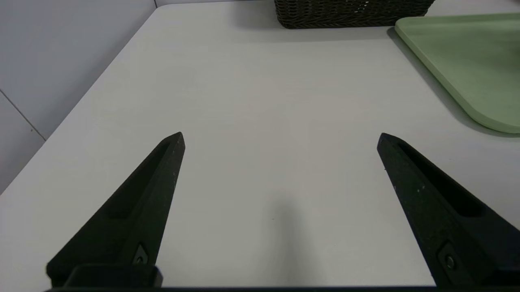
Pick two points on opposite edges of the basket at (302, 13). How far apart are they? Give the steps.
Actual span ≈ 23.9 cm
Edge pixels: (277, 14), (424, 14)
Span in pixels = 424 - 277 = 147 px
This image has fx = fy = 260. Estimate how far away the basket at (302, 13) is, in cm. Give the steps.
Distance = focal length × actual span / span in pixels = 260 × 23.9 / 147 = 42.3 cm
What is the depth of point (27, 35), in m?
0.276
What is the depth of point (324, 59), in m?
0.361
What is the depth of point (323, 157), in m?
0.234
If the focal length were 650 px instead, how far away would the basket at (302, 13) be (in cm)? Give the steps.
Distance = focal length × actual span / span in pixels = 650 × 23.9 / 147 = 105.7 cm
